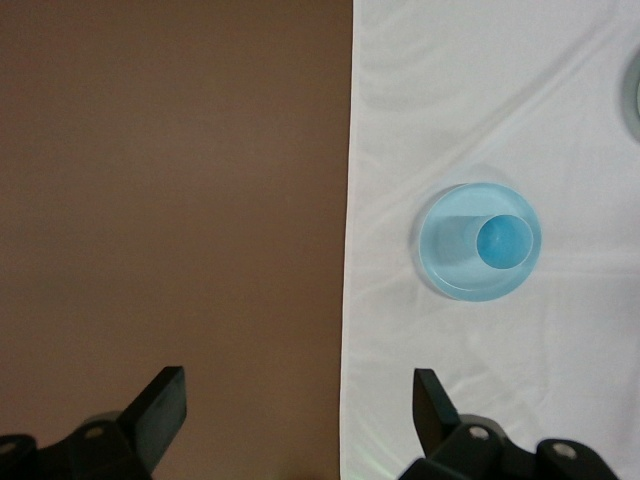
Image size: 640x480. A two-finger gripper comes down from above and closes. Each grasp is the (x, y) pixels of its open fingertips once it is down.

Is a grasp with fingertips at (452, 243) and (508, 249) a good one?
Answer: No

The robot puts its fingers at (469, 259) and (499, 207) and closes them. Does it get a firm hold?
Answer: Yes

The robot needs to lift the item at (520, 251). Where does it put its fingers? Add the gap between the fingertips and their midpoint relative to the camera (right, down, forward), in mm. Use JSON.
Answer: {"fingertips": [[483, 266], [505, 210]], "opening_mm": 90, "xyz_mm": [259, -9, 586]}

